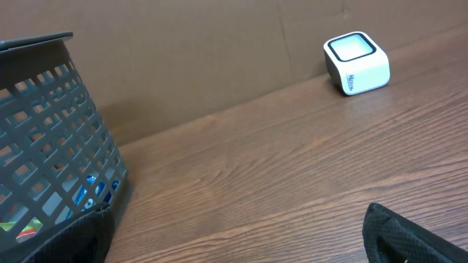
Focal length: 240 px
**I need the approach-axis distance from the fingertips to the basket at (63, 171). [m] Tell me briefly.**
Approximately 0.163 meters.

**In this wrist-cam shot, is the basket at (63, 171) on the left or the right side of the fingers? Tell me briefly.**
left

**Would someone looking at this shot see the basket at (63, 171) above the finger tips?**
Yes.

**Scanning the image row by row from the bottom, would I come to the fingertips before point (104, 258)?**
No.

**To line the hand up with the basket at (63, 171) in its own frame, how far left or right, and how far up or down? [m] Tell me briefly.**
It's 0.206 meters left and 0.095 meters down.

